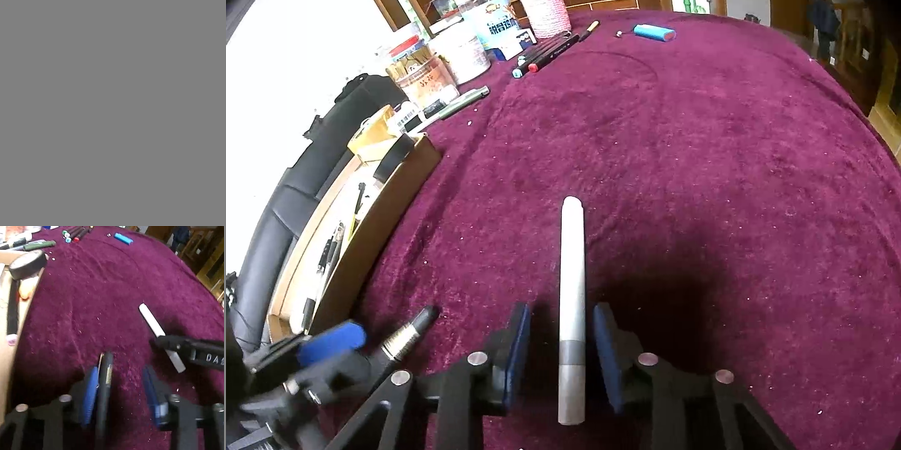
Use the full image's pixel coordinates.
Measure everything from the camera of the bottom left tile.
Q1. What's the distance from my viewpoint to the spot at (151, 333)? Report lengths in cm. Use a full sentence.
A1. From the lens, the spot at (151, 333) is about 23 cm away.

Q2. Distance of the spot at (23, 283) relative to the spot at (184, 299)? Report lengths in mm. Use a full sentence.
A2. The distance from the spot at (184, 299) to the spot at (23, 283) is 361 mm.

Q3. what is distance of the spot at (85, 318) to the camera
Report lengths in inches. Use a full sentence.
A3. The spot at (85, 318) appears at a camera distance of 8 in.

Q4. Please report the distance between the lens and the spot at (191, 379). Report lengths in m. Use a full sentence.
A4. The spot at (191, 379) lies at roughly 0.20 m from the camera.

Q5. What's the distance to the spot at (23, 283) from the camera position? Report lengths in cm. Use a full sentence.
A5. The spot at (23, 283) lies at roughly 17 cm from the camera.

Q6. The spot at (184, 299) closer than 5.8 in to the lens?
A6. No.

